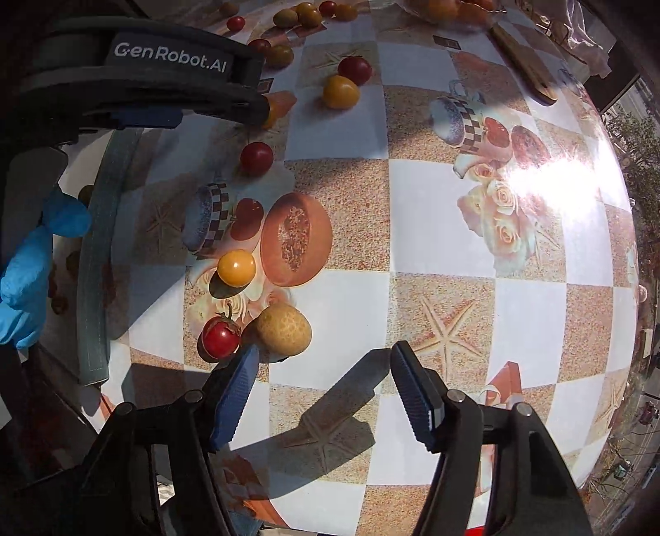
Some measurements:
The spot at <157, 380> is farther from the camera than the tan fruit at <284, 329> by 37 millimetres.
As far as I can tell, the red tomato at <220, 337> is 123 millimetres from the camera.
The z-distance from the camera to the yellow tomato at <236, 268> is 128 millimetres.
The camera is separated from the spot at <284, 449> by 132 millimetres.
As far as I can tell, the spot at <240, 332> is 133 millimetres from the camera.
Measured from the camera, the spot at <357, 114> is 138 millimetres away.
In this image, the depth of the spot at <540, 283> is roughly 113 millimetres.
Looking at the spot at <418, 369> and the spot at <440, 349>, what sits nearer the lens is the spot at <418, 369>.
